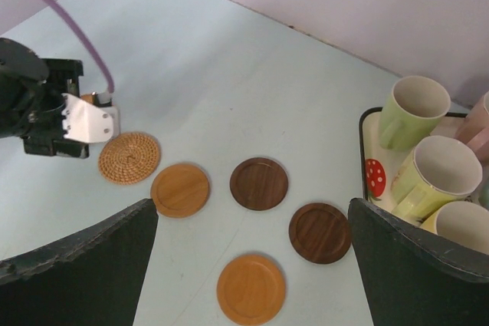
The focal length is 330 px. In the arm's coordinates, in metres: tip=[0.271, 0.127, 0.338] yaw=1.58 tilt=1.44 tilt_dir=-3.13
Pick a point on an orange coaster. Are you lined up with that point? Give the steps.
Orange coaster: at (251, 289)
Where the gripper would land if lowered straight down: (254, 313)
Error right in the picture ≈ -0.004 m
Error up in the picture ≈ 0.029 m
Picture right, in the arm's axes = (cos(yaw), sin(yaw)) = (cos(1.58), sin(1.58)) = (-0.009, 1.000)
Picture up, in the arm's axes = (-sin(yaw), cos(yaw)) = (-1.000, -0.009)
Move = error right × picture right + error up × picture up = -0.004 × (-0.009, 1.000) + 0.029 × (-1.000, -0.009) = (-0.029, -0.004) m
Target = tip + move = (0.271, 0.127) + (-0.029, -0.004) = (0.242, 0.123) m
Distance to move = √((-0.029)² + (-0.004)²) = 0.029 m
Lined up (within 0.02 m)? 0.029 ≥ 0.02, so no
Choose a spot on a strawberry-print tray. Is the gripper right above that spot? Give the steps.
Strawberry-print tray: at (382, 160)
Where the gripper would land if lowered straight down: (254, 313)
Error right in the picture ≈ 0.207 m
Error up in the picture ≈ 0.226 m
Picture right, in the arm's axes = (cos(yaw), sin(yaw)) = (cos(1.58), sin(1.58)) = (-0.009, 1.000)
Picture up, in the arm's axes = (-sin(yaw), cos(yaw)) = (-1.000, -0.009)
Move = error right × picture right + error up × picture up = 0.207 × (-0.009, 1.000) + 0.226 × (-1.000, -0.009) = (-0.228, 0.205) m
Target = tip + move = (0.271, 0.127) + (-0.228, 0.205) = (0.043, 0.332) m
Distance to move = √((-0.228)² + 0.205²) = 0.307 m
Lined up (within 0.02 m)? 0.307 ≥ 0.02, so no
